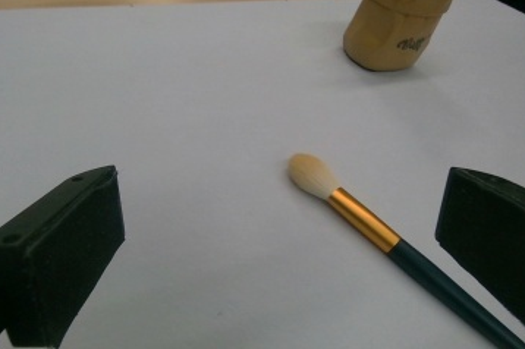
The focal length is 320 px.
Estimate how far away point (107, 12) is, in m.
0.34
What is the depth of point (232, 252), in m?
0.18
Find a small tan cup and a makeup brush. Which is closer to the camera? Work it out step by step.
Small tan cup: pixel (392, 27), depth ~ 29.5 cm
Makeup brush: pixel (311, 176), depth ~ 20.6 cm
Depths: 20.6 < 29.5
Closer: makeup brush
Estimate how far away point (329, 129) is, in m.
0.26
